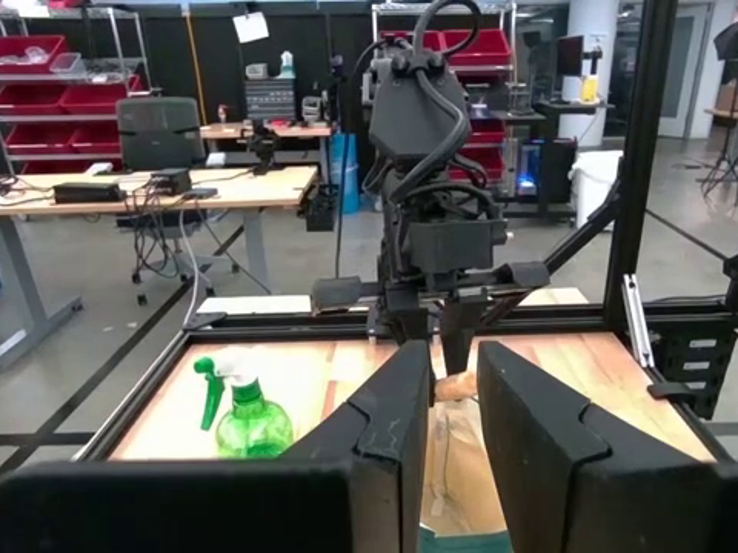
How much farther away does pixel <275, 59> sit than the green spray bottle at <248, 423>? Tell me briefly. 4.17 m, approximately.
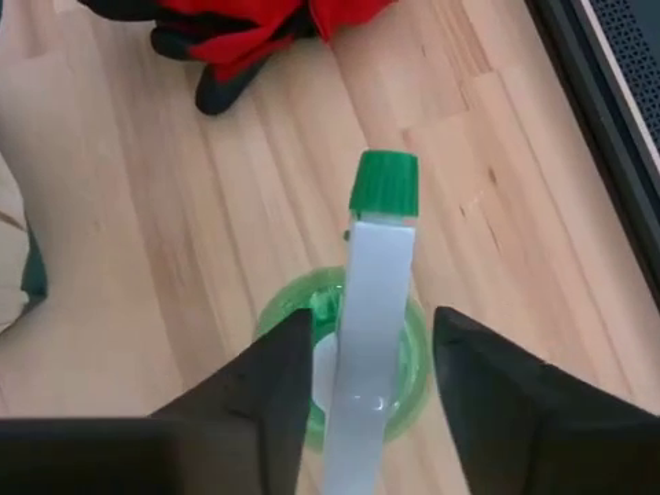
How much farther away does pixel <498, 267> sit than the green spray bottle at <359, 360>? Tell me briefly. 0.16 m, approximately.
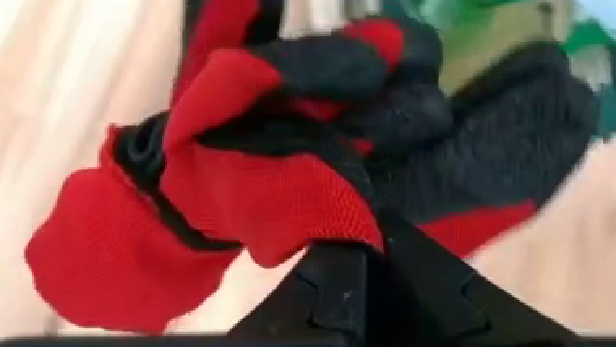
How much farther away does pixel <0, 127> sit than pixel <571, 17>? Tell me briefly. 0.06 m, approximately.
